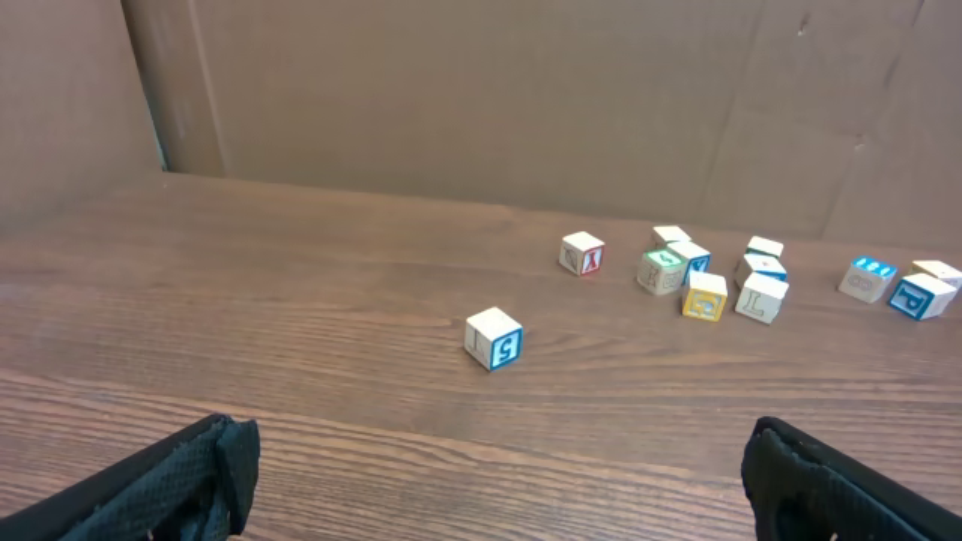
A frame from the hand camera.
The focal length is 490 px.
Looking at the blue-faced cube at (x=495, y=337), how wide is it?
About 4.6 centimetres
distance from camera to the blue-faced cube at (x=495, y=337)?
About 34.3 centimetres
